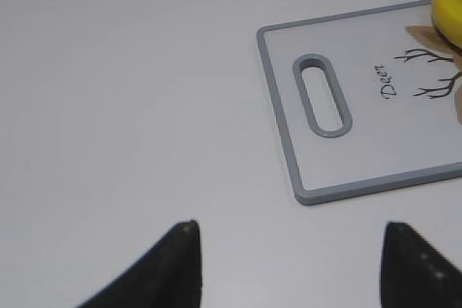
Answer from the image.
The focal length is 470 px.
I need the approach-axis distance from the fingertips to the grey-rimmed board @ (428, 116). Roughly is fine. About 31 cm
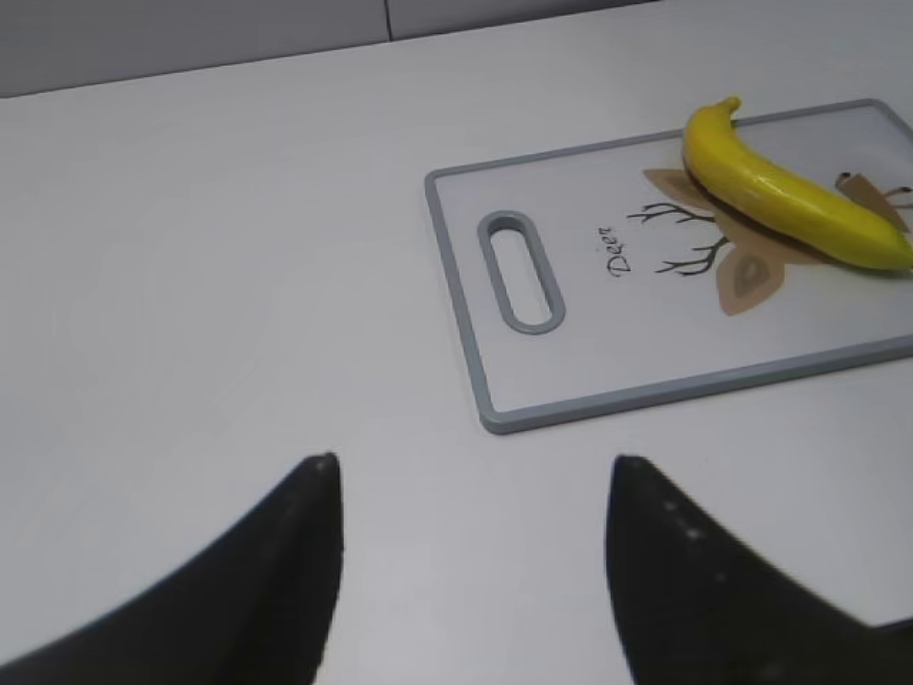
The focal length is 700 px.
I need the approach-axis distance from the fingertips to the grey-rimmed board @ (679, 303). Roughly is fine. About 31 cm
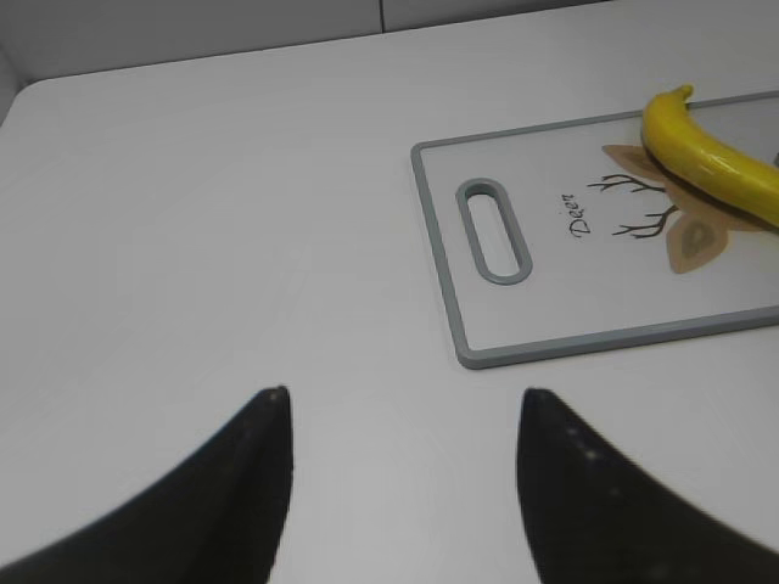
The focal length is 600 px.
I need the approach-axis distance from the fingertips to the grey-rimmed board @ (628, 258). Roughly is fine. About 30 cm
